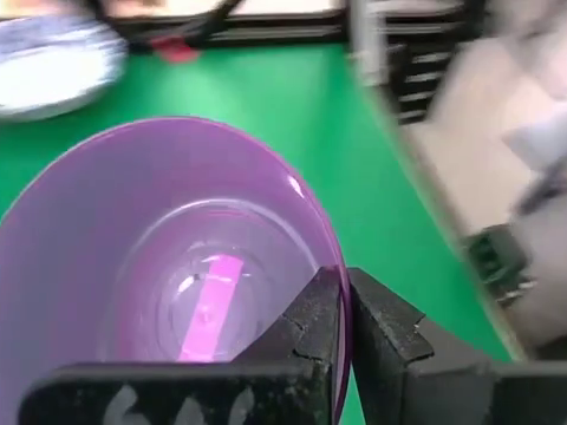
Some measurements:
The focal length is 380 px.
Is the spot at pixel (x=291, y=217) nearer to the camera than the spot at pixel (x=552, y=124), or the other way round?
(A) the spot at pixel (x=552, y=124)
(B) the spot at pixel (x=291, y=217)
(B) the spot at pixel (x=291, y=217)
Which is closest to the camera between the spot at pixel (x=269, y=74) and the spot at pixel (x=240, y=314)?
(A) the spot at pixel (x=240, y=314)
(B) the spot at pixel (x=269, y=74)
(A) the spot at pixel (x=240, y=314)
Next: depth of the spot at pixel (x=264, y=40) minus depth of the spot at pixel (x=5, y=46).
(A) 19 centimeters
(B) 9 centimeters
(B) 9 centimeters
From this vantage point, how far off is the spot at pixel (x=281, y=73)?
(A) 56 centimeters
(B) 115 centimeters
(A) 56 centimeters
